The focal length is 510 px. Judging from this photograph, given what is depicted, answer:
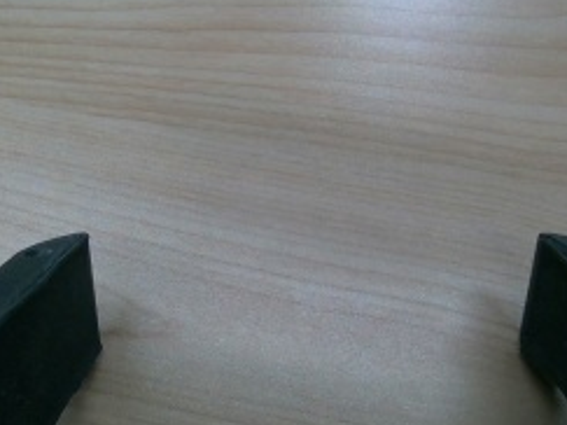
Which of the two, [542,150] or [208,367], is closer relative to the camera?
[208,367]

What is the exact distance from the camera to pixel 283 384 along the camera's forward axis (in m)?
0.098

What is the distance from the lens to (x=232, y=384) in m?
0.097

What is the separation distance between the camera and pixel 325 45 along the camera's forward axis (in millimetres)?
142

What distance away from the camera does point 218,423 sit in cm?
9.4

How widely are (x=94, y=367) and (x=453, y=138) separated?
0.098 metres

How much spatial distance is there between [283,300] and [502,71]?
88 millimetres

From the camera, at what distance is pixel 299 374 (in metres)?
0.098

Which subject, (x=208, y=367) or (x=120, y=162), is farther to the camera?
(x=120, y=162)

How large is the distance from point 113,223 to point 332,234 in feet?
0.162

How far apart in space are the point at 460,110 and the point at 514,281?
0.153 feet

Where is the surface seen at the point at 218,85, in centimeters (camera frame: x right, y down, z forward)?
(-1.7, -3.3, 13.4)

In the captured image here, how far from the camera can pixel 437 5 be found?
0.151 meters

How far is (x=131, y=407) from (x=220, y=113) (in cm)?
7.3

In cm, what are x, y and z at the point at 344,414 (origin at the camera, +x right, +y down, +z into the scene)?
(1.1, 3.8, 9.5)

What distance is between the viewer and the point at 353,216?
11.6 cm

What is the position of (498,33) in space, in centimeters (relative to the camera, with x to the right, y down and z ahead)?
(6.1, -5.0, 14.6)

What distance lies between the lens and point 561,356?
8.0 centimetres

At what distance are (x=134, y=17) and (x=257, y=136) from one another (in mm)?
56

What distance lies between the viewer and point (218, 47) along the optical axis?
141mm

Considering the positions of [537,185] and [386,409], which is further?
[537,185]
